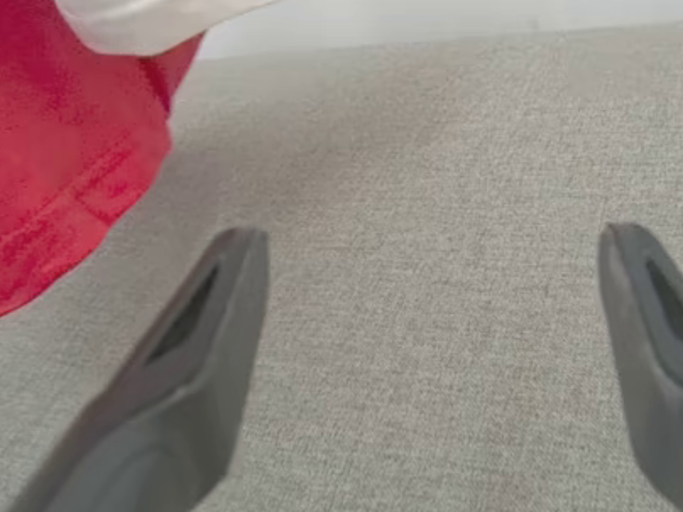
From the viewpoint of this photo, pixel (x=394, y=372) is 23cm away.
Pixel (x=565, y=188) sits 26cm from the camera.
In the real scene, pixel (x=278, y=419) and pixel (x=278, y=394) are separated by 1cm, point to point.
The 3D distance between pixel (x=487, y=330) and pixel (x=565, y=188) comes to 6cm.
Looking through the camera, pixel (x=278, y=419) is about 23cm away.
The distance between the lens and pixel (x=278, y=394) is 23cm.
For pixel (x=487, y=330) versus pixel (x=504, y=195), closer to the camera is pixel (x=487, y=330).
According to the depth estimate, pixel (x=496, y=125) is 30cm from the camera.
